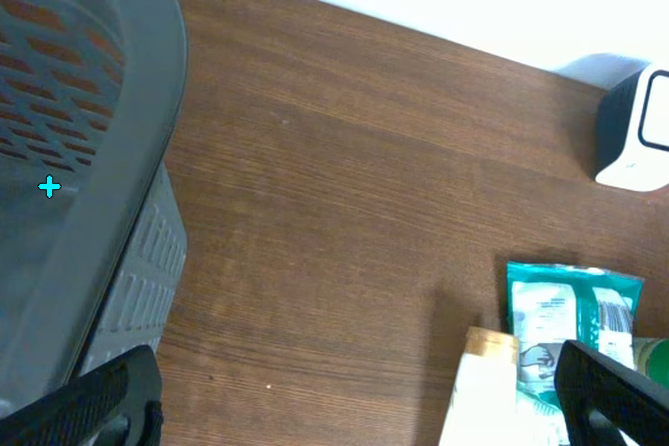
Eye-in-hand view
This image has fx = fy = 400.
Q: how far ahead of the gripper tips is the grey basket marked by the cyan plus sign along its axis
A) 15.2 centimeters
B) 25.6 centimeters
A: B)
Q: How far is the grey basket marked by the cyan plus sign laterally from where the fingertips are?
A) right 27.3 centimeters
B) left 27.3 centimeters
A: B)
